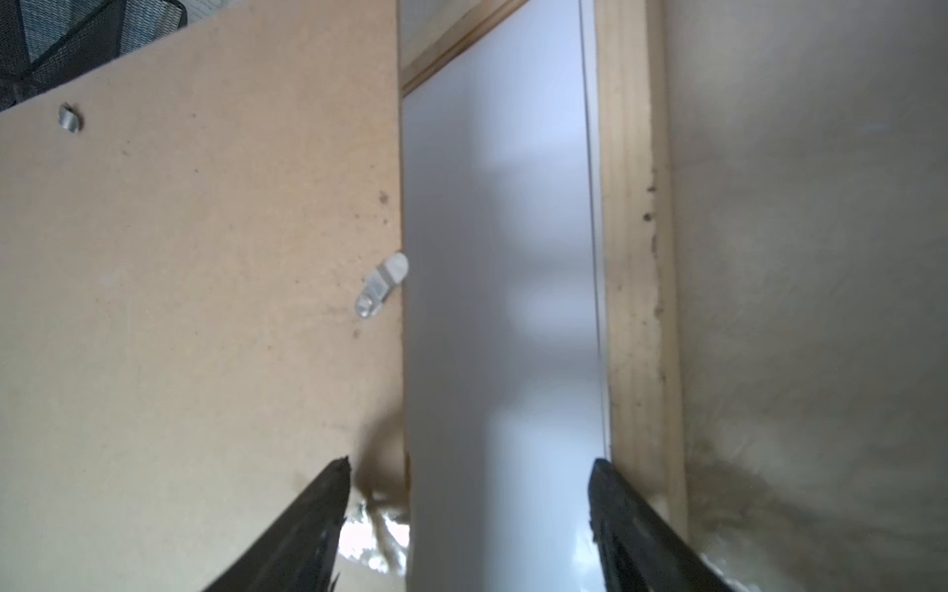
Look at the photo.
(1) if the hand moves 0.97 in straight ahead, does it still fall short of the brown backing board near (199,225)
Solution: yes
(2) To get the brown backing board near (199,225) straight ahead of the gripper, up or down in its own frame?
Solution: up
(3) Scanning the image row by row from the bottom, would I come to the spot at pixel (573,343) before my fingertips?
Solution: no
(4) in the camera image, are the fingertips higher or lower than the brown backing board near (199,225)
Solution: lower
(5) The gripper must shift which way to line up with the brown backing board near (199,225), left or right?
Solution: left
